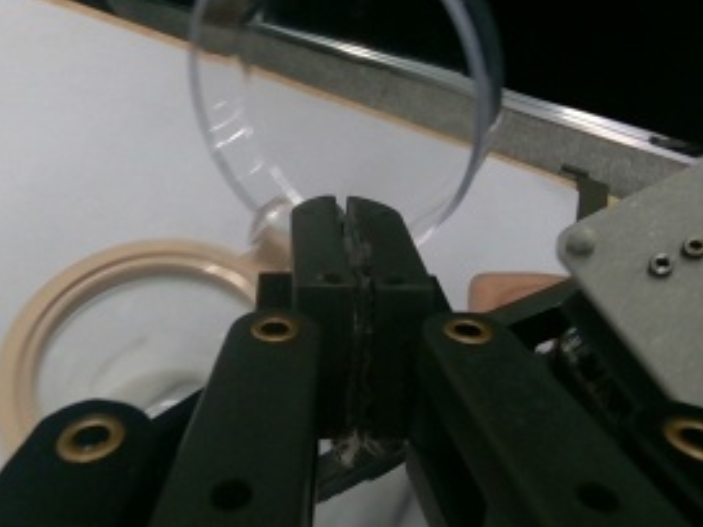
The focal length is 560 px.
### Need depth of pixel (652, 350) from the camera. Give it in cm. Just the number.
10.8

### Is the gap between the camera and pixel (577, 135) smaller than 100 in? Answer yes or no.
yes

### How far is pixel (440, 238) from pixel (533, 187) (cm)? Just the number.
8.0

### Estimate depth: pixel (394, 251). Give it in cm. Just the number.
9.8

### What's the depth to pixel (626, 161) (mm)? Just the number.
1352

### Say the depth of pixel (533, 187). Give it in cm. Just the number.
34.9

